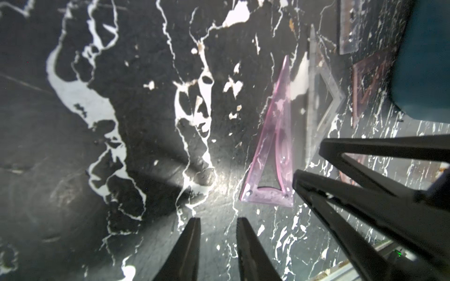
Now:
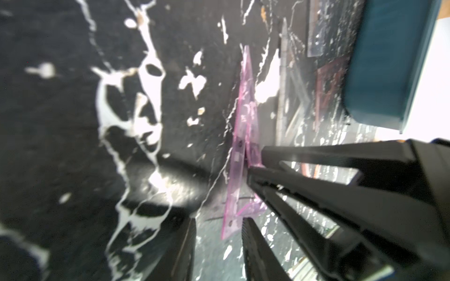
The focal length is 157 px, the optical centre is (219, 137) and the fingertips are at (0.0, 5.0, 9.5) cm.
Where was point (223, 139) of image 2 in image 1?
[257, 130]
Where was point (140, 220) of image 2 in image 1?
[196, 186]
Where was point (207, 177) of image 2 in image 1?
[243, 160]
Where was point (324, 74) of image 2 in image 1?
[362, 69]
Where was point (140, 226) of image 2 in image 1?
[195, 190]
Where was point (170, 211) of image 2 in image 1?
[215, 183]
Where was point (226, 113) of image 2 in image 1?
[259, 109]
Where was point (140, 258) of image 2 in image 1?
[194, 214]
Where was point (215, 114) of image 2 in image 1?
[250, 110]
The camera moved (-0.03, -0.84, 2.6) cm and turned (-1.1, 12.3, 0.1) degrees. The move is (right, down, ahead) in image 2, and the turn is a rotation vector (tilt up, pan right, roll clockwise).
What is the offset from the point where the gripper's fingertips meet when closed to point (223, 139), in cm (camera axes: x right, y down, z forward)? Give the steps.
Same point in image 1: (257, 130)
Lens distortion: small, but non-square pixels can throw off triangulation
Estimated depth ≈ 10.0 cm
Right of the camera = (x − centre x) × depth ÷ focal length = (223 − 219) × 10.0 ÷ 157 = 0.3 cm
Down from the camera = (y − centre y) × depth ÷ focal length = (139 − 137) × 10.0 ÷ 157 = 0.1 cm
Offset = (right, down, depth) − fingertips = (0.3, 0.1, 10.0) − (0.0, 5.0, 9.5) = (0.3, -4.9, 0.5) cm
If I closed now, would that point be between the fingertips? no
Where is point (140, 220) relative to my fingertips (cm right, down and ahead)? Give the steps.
Same point in image 1: (196, 186)
Lens distortion: small
Corrected for the turn = (196, 186) rotated by (1.1, -12.3, -0.1) degrees = (160, 185)
Disparity in y = 185 − 220 = -35 px
Pixels from centre = 185 − 137 = 48 px
Depth = (focal length × move down − pixels from centre × move ahead) ÷ disparity = (157 × (-0.84) − 48 × 2.6) ÷ (-35) = (-131.88 − 124.8) ÷ (-35) = -256.68 ÷ (-35) = 7.3 cm
Right of the camera ≈ -3.7 cm
Down from the camera ≈ 3.7 cm
Offset = (right, down, depth) − fingertips = (-3.7, 3.7, 7.3) − (0.0, 5.0, 9.5) = (-3.7, -1.3, -2.2) cm
If I closed now, would that point be between the fingertips? no
